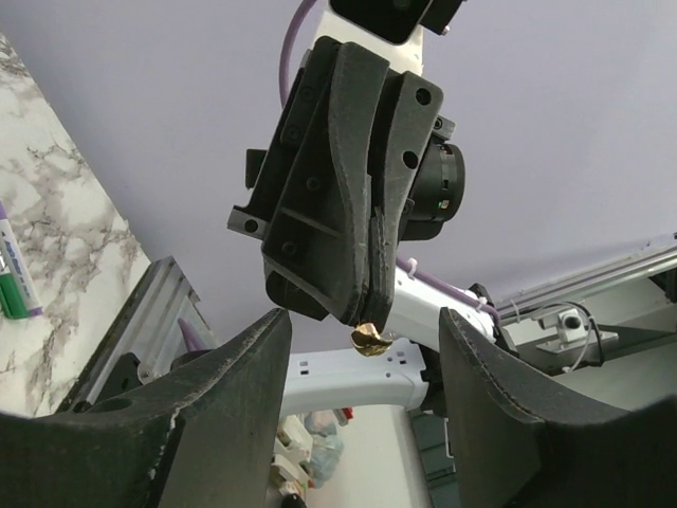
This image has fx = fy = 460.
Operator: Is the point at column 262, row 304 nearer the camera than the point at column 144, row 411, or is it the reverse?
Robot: The point at column 144, row 411 is closer.
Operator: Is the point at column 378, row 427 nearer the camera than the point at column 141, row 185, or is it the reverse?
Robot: The point at column 141, row 185 is closer.
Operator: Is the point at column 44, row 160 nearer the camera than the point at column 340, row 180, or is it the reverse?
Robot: The point at column 340, row 180 is closer.
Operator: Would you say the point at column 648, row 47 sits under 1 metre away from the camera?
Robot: yep
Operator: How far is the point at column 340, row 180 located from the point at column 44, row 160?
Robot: Straight line: 0.510 metres.
